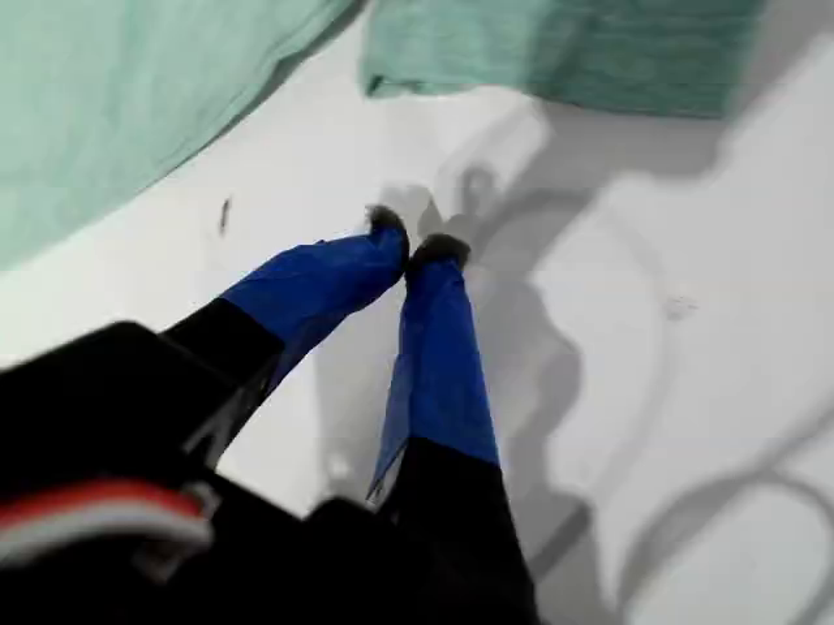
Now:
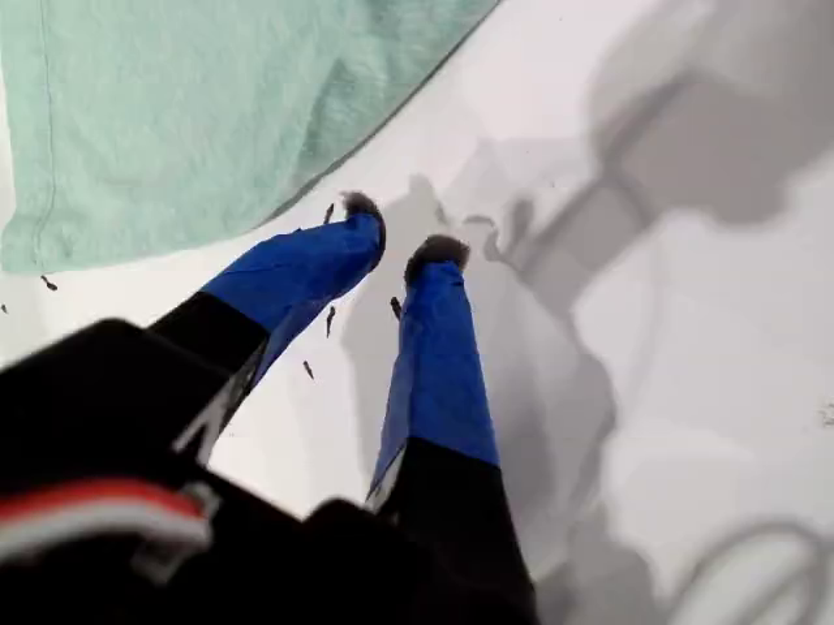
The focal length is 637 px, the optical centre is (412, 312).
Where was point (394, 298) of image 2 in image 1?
hidden
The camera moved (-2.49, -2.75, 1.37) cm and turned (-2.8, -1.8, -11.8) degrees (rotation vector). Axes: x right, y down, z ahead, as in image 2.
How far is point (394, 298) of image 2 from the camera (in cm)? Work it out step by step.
Same point in image 1: hidden, so can't triangulate
Depth by eye: about 20.0 cm
